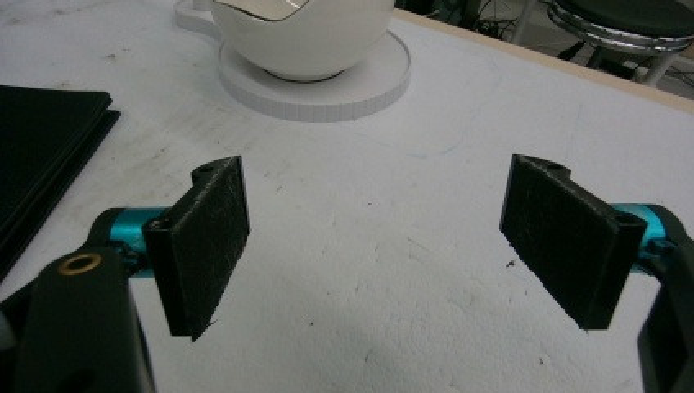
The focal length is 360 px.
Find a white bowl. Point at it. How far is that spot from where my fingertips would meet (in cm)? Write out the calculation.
Where the fingertips would meet: at (374, 216), depth ≈ 11.2 cm
White bowl: at (305, 38), depth ≈ 22.5 cm
Forward = object depth - fingertip depth = 22.5 - 11.2 = 11.3 cm
Right of the fingertips ≈ -3.5 cm
Down from the fingertips ≈ -10.7 cm
Total distance = √(forward² + right² + down²) = √(11.3² + (-3.5)² + (-10.7)²) = 16.0 cm
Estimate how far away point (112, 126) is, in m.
0.247
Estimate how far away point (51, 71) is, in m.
0.290
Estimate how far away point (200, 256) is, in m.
0.082
